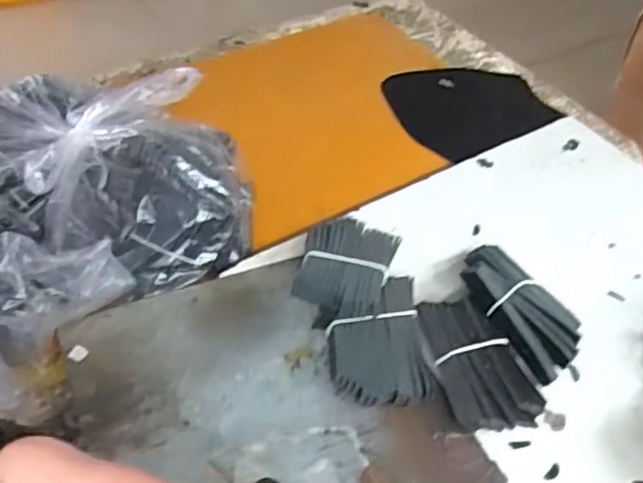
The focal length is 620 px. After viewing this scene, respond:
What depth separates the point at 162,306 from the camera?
0.517 m

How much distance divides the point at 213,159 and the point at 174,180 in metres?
0.074

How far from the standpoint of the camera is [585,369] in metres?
0.484

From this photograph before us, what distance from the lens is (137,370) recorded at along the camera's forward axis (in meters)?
0.471

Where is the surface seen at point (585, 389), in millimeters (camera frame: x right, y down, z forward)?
(202, 114, 472)

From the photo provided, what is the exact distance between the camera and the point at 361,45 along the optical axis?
882mm

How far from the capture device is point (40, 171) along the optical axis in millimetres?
576

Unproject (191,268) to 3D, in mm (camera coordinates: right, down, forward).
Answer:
(-120, 25, 574)

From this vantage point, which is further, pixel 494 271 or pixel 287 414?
pixel 494 271

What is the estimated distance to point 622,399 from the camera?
467 mm

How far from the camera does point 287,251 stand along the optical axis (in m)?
0.555

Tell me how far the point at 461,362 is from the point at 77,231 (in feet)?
1.133

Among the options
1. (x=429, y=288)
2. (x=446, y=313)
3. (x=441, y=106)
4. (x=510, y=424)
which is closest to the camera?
(x=510, y=424)

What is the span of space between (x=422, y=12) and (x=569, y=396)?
0.705m

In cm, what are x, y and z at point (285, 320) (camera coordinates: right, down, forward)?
(-2.9, 6.4, 50.4)

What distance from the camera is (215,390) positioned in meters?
0.465

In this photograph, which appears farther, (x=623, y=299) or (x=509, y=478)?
(x=623, y=299)

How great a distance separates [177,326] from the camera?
50.2 cm

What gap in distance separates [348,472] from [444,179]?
1.049 ft

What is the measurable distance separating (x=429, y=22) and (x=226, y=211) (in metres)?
0.564

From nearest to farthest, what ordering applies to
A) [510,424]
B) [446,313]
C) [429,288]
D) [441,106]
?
1. [510,424]
2. [446,313]
3. [429,288]
4. [441,106]

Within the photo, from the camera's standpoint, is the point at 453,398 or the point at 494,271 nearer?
the point at 453,398

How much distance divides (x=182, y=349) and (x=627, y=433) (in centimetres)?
33.8
